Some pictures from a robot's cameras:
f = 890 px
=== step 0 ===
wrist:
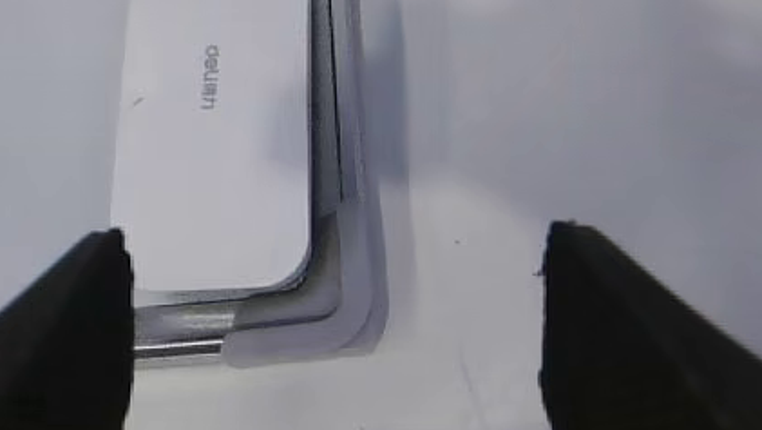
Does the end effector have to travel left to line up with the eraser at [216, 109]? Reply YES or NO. YES
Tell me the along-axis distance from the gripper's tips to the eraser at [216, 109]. Projected onto the approach axis, the distance from the fingertips to the eraser at [216, 109] comes to 15.9 cm.
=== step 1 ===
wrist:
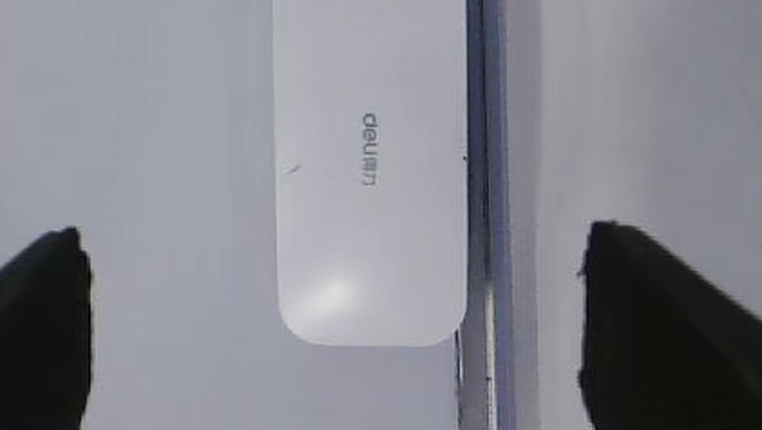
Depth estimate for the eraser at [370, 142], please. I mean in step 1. Relative to the camera, the eraser at [370, 142] sits at a depth of 26.9 cm.
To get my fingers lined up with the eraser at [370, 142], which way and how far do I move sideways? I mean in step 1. I need to move sideways to line up with the eraser at [370, 142], and the move is 1.4 cm right.
